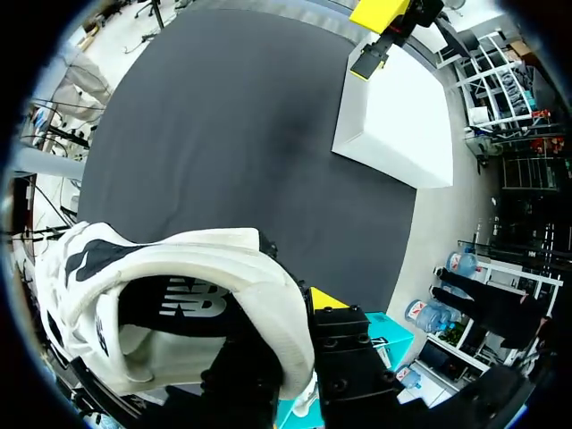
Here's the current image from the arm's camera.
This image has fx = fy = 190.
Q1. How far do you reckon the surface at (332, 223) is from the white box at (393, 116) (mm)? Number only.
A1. 273

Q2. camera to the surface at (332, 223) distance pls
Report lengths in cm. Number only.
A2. 42.7

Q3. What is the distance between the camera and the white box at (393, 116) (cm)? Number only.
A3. 29.6

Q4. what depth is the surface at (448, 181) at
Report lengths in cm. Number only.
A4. 35.3

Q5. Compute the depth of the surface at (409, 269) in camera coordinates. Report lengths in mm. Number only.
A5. 1532

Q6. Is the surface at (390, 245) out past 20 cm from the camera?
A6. yes

